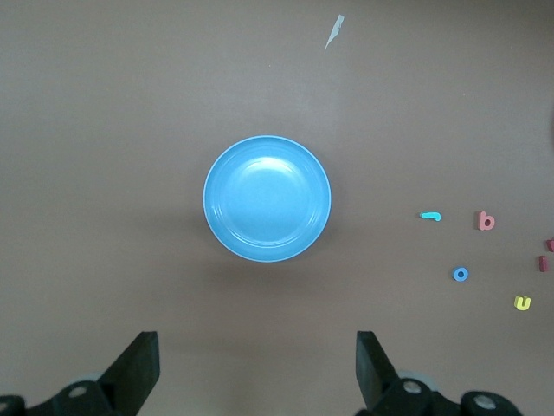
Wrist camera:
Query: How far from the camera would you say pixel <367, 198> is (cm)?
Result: 55.0 cm
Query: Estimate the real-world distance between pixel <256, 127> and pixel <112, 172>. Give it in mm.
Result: 237 mm
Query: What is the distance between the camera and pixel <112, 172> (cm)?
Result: 52.7 cm
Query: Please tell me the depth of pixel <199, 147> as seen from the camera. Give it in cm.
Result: 52.6 cm
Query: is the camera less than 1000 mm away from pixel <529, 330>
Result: yep
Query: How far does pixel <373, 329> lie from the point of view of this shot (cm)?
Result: 59.0 cm
